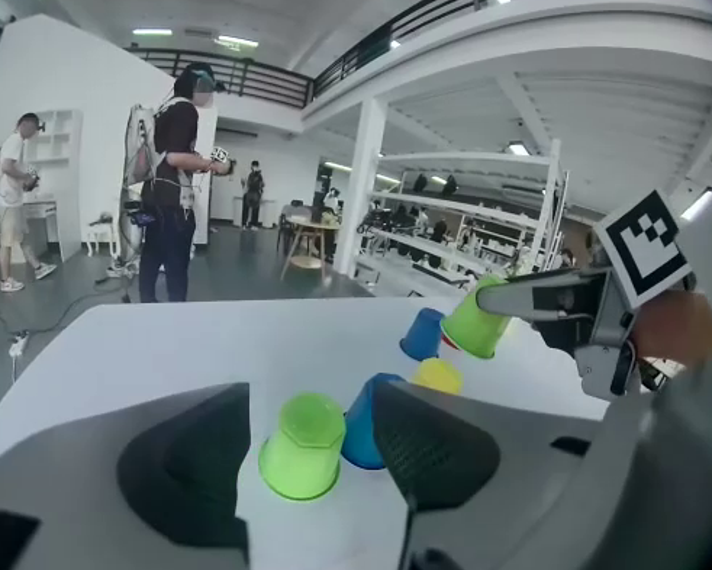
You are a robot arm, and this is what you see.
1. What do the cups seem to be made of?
The cups seem to be made of plastic.
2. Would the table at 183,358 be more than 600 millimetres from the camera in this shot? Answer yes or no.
no
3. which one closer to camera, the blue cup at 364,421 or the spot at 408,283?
the blue cup at 364,421
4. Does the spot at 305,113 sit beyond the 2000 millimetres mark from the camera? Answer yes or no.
yes
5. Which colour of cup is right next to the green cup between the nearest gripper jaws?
a blue cup
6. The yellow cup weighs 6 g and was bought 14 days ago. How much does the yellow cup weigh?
6 g
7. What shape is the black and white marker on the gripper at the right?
The marker is square.
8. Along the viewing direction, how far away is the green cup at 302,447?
128 millimetres
